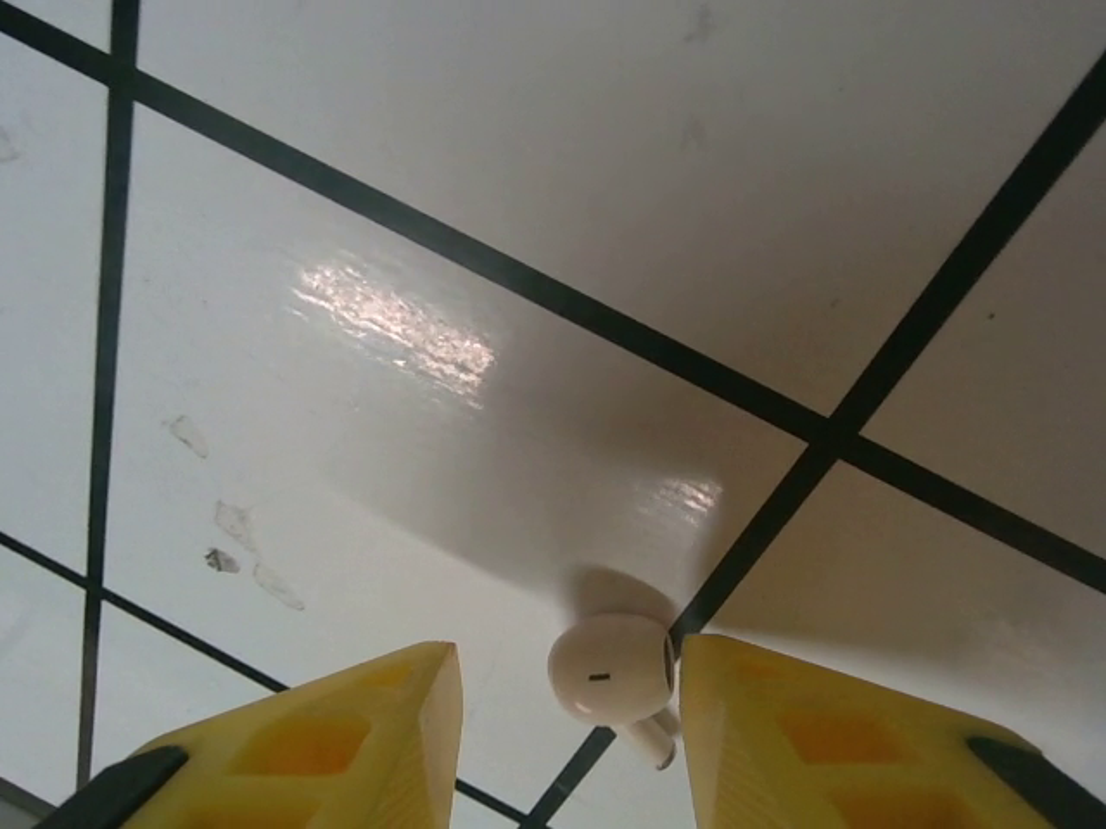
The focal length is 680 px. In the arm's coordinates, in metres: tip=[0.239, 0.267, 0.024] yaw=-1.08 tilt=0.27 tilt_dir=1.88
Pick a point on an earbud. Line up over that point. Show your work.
Earbud: pixel (612, 664)
Spot straight below the gripper: (582, 630)
Offset right in the image ~ 0.004 m
Offset up in the image ~ -0.005 m
Image right, in the arm's axes = (cos(yaw), sin(yaw)) = (cos(-1.08), sin(-1.08)) = (0.471, -0.882)
Image up, in the arm's axes = (-sin(yaw), cos(yaw)) = (0.882, 0.471)
Move = offset right * image right + offset up * image up = 0.004 * (0.471, -0.882) + (-0.005) * (0.882, 0.471) = (-0.003, -0.006) m
Goal = tip + move = (0.239, 0.267) + (-0.003, -0.006) = (0.236, 0.261) m
Length of the move = sqrt((-0.003)**2 + (-0.006)**2) = 0.007 m
Lined up already (within 0.02 m)? 0.007 < 0.02, so yes
